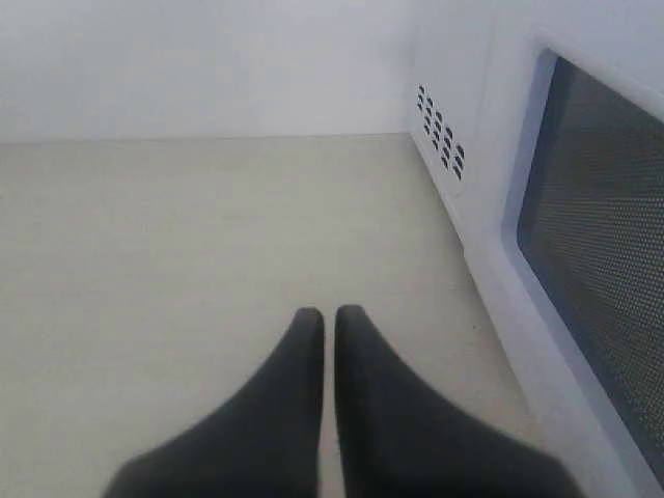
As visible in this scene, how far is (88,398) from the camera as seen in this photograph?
0.320 m

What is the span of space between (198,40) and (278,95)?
0.106 m

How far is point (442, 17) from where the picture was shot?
0.456 meters

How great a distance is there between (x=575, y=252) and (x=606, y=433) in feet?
0.277

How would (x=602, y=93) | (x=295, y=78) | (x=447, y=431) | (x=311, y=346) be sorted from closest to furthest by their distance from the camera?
(x=447, y=431), (x=311, y=346), (x=602, y=93), (x=295, y=78)

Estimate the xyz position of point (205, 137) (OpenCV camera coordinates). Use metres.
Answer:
(-0.154, -0.110, 0.637)

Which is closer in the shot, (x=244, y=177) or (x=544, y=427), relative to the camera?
(x=544, y=427)

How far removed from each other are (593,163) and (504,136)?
0.262 ft

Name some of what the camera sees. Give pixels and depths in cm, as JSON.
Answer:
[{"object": "door", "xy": [598, 219], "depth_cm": 23.9}, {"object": "white wall", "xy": [209, 63], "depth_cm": 58.4}]

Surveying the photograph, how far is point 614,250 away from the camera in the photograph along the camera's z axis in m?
0.228

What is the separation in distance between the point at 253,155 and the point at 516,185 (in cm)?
37.5

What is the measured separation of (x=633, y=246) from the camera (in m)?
0.215

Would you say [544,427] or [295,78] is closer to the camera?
[544,427]

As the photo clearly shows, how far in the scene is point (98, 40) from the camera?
565mm

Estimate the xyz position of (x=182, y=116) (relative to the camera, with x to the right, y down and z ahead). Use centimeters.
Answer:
(-17.9, -13.2, 61.9)

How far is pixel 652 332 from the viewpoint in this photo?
207 millimetres

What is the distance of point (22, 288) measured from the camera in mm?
408

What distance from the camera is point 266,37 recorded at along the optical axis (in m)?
0.570
